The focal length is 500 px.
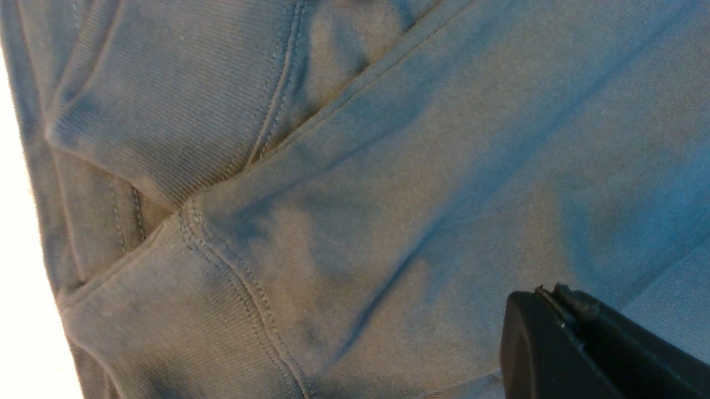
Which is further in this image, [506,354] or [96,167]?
[96,167]

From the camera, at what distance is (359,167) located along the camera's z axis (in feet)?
0.558

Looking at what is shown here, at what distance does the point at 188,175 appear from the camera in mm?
160

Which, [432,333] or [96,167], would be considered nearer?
[96,167]

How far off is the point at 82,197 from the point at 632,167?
19.5 cm

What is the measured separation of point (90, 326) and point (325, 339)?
8.0 cm

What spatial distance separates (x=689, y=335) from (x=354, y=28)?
195 mm

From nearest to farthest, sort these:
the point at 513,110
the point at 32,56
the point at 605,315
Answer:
the point at 605,315
the point at 32,56
the point at 513,110

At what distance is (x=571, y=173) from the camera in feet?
0.622

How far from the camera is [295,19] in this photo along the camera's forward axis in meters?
0.151

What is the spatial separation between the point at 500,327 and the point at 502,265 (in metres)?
0.026

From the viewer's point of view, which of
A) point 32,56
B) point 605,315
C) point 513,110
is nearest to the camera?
point 605,315

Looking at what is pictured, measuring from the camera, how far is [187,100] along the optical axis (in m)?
0.153

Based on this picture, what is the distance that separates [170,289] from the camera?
16.6 cm

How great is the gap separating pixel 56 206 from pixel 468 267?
0.471 feet

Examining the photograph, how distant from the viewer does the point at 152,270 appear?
16.0cm

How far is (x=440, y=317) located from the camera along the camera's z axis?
198mm

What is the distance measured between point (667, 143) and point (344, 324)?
141mm

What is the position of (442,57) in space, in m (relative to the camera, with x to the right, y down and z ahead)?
(0.028, -0.048, 0.164)

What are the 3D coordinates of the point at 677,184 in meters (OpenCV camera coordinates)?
(0.125, -0.008, 0.196)

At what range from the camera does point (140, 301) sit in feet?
0.542

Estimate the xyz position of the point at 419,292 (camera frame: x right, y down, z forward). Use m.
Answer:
(0.024, 0.033, 0.193)

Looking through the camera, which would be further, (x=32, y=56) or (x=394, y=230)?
(x=394, y=230)
